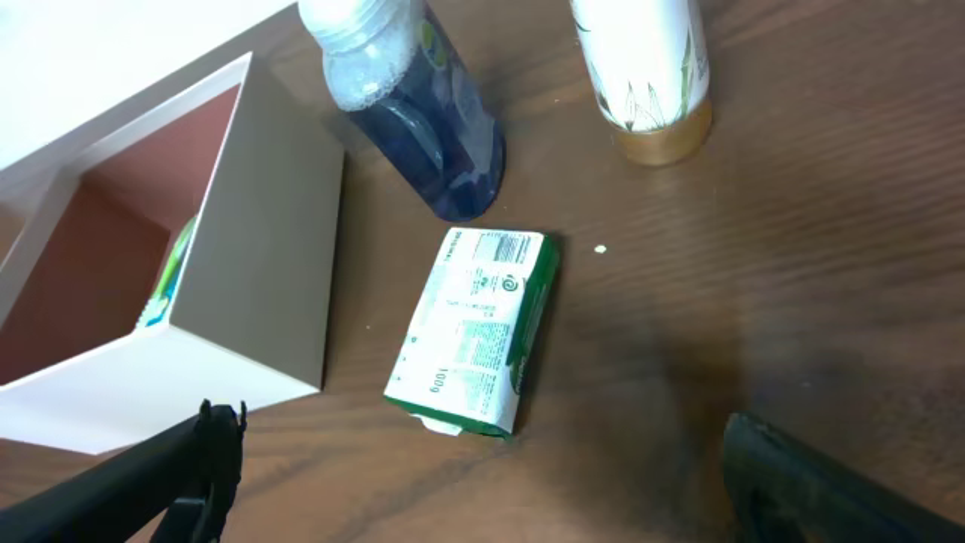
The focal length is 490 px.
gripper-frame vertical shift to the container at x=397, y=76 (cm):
up by 5.9
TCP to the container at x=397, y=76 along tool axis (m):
0.156
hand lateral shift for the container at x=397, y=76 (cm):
left by 3.6
